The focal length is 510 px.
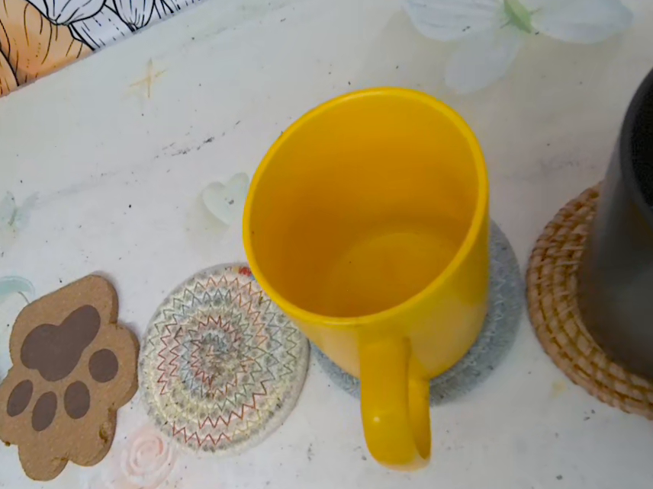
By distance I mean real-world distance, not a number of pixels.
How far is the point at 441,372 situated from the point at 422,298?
0.264 feet

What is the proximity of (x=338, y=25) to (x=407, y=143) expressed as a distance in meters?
0.19

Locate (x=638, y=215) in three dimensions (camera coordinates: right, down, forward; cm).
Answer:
(8.1, -0.6, 15.3)

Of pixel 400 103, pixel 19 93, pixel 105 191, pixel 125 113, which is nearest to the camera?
pixel 400 103

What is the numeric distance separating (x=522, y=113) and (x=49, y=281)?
1.036 ft

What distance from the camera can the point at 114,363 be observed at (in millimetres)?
295

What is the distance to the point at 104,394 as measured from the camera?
287 mm

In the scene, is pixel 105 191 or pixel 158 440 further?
pixel 105 191

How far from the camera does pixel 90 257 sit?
347 mm

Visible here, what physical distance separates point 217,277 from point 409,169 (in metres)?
0.14

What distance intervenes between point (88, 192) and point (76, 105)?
8.8 centimetres

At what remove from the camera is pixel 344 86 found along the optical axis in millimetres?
339

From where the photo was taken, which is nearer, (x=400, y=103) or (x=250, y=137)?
(x=400, y=103)

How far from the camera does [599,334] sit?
224mm

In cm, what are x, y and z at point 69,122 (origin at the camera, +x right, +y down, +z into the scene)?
(-21.3, -9.3, 41.4)

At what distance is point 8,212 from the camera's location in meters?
0.39

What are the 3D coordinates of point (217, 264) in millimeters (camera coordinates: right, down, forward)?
(-69, 13, 313)

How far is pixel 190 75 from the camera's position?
390 mm

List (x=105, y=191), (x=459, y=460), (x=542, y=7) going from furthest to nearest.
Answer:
(x=105, y=191) > (x=542, y=7) > (x=459, y=460)

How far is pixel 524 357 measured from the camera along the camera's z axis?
0.24 m

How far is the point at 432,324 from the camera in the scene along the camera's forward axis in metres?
0.17

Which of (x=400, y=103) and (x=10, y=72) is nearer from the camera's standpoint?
(x=400, y=103)

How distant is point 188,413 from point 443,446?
0.438ft
